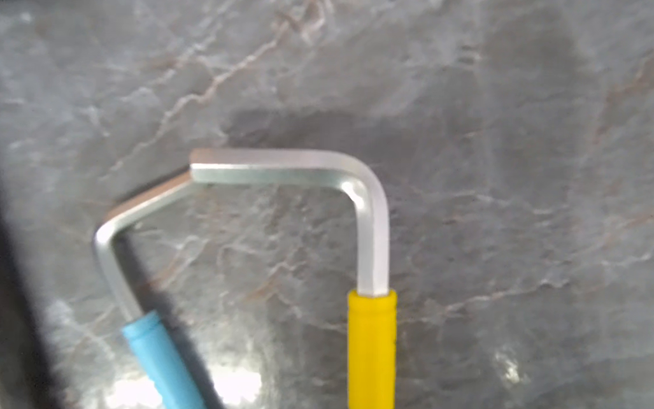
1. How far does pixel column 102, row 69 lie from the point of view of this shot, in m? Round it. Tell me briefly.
It's roughly 0.09 meters from the lens.
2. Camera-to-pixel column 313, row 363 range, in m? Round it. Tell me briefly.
Approximately 0.09 meters.
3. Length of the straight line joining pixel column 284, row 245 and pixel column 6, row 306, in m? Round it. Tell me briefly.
Best guess: 0.06 meters.
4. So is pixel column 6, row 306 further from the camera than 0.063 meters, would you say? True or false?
True
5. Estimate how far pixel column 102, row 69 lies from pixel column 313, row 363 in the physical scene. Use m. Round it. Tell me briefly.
Roughly 0.07 meters.
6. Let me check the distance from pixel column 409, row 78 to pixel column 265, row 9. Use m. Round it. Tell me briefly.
Straight line: 0.03 meters.
